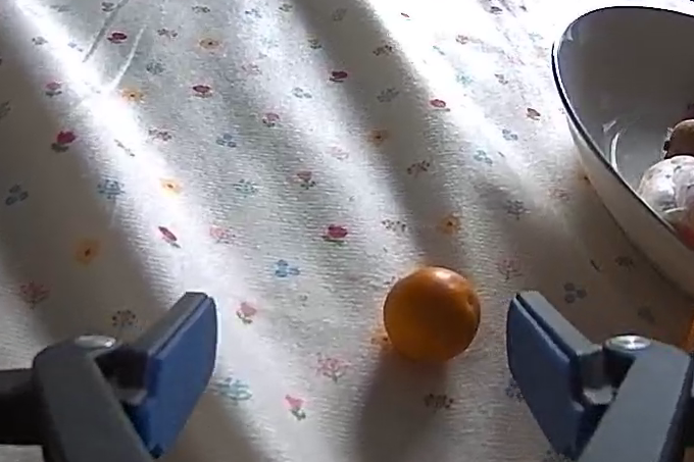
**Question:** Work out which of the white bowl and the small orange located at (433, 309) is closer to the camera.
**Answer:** small orange

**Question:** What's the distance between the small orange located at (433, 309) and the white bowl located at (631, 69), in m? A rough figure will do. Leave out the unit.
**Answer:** 0.18

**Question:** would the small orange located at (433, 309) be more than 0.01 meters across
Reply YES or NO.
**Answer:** YES.

